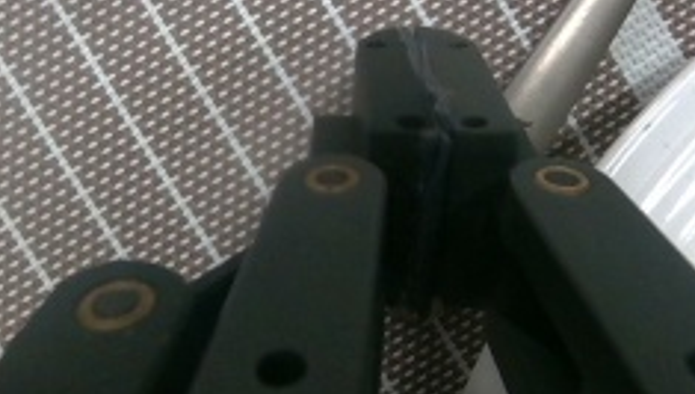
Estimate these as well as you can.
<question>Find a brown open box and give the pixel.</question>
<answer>The camera can't see the brown open box from here.</answer>
<question>What's the distance to the placemat at <36, 57> from the camera position?</question>
<answer>~100 mm</answer>
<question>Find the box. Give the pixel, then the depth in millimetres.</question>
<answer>I can't spot any box.</answer>
